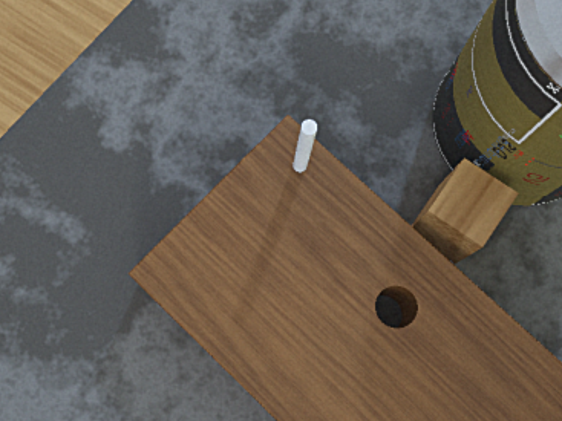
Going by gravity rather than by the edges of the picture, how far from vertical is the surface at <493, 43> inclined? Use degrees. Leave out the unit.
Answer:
0
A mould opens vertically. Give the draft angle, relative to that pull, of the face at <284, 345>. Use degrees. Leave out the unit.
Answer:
90
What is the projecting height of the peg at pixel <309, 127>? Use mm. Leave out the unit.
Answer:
43
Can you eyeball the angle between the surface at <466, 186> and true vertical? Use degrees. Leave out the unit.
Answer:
90
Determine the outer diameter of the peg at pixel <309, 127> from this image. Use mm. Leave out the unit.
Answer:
5
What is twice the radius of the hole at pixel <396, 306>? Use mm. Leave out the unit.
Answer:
16
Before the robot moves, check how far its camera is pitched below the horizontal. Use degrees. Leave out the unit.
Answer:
76
